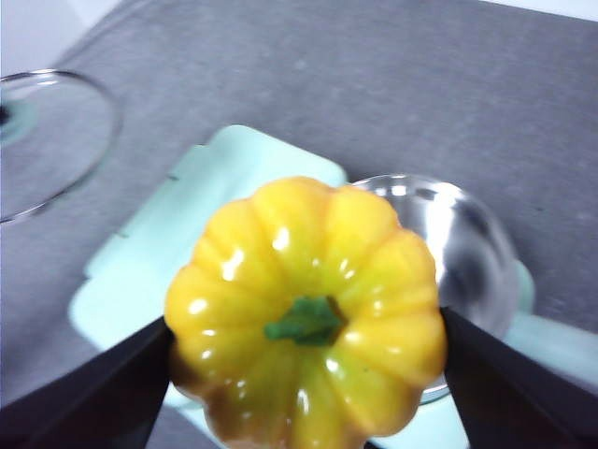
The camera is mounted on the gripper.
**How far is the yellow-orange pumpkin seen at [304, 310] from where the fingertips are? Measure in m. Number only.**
0.026

